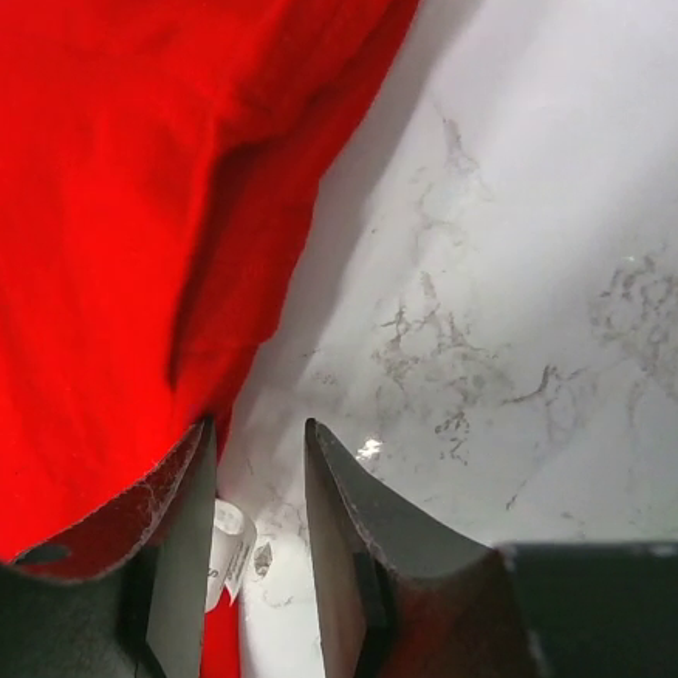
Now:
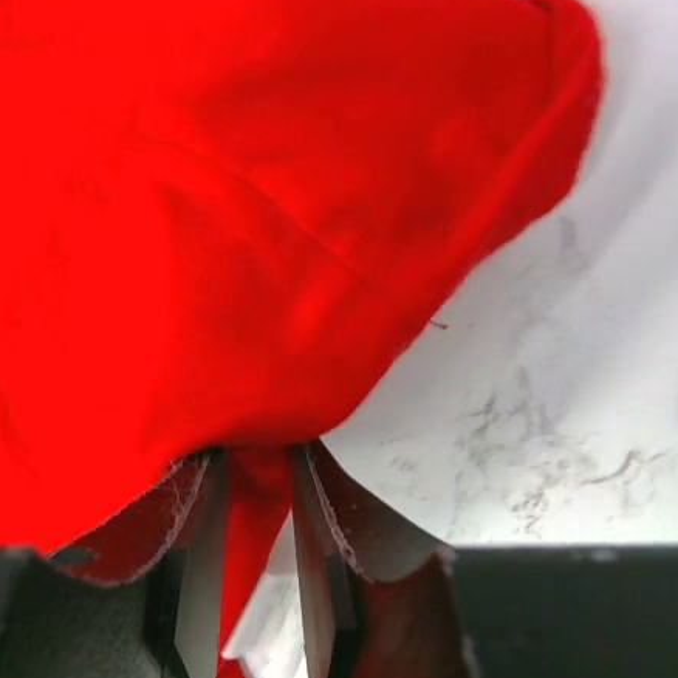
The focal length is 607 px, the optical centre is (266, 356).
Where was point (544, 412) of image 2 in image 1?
[452, 321]
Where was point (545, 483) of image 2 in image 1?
[464, 402]
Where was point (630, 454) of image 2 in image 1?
[547, 370]
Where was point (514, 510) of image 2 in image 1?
[437, 431]
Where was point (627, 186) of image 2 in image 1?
[502, 84]
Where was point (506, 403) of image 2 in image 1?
[415, 312]
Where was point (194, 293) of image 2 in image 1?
[135, 205]
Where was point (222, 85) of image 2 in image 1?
[148, 23]
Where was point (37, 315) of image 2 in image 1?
[26, 232]
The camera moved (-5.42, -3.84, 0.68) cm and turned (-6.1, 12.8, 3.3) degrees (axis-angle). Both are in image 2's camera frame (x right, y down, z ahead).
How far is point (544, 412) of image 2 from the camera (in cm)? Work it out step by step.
Same point in image 1: (452, 321)
Lens distortion: small
With the camera's turn undone = (452, 321) rotated by (6.1, -12.8, -3.3) degrees = (308, 252)
Shift in x = 308 - 544 = -236 px
Pixels from centre = 308 - 266 = 42 px
Depth = (focal length · move right - pixels from centre · move ahead) / shift = (607 · (-5.42) - 42 · 0.68) / (-236) = (-3289.94 - 28.56) / (-236) = -3318.5 / (-236) = 14.1 cm
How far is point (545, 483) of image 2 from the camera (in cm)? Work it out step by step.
Same point in image 1: (464, 402)
Lens distortion: small
With the camera's turn undone = (464, 402) rotated by (6.1, -12.8, -3.3) degrees = (322, 329)
Shift in x = 322 - 545 = -223 px
Pixels from centre = 322 - 266 = 56 px
Depth = (focal length · move right - pixels from centre · move ahead) / shift = (607 · (-5.42) - 56 · 0.68) / (-223) = (-3289.94 - 38.08) / (-223) = -3328.02 / (-223) = 14.9 cm
